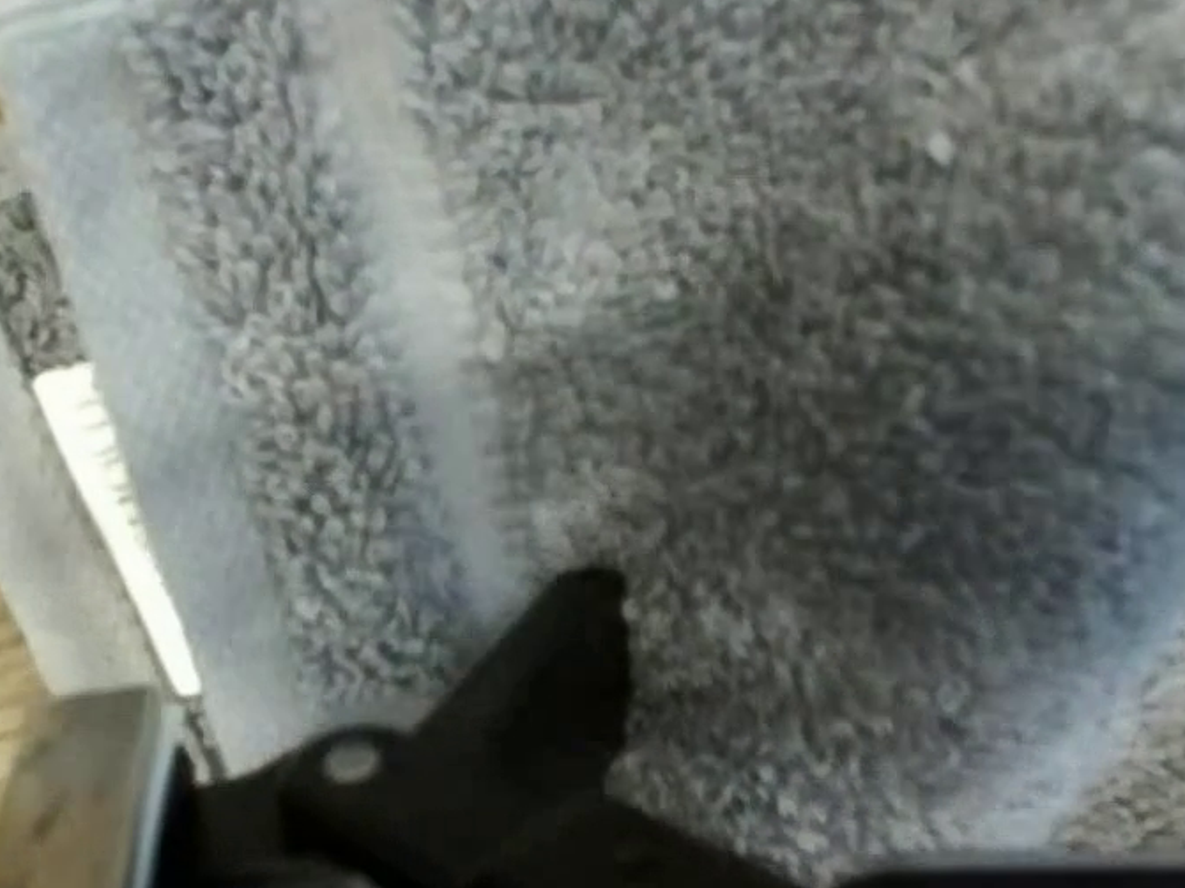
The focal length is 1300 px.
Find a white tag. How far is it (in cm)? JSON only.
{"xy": [112, 522], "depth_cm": 15.1}
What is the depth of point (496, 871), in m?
0.095
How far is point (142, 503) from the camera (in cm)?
14.7
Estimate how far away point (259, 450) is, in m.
0.146
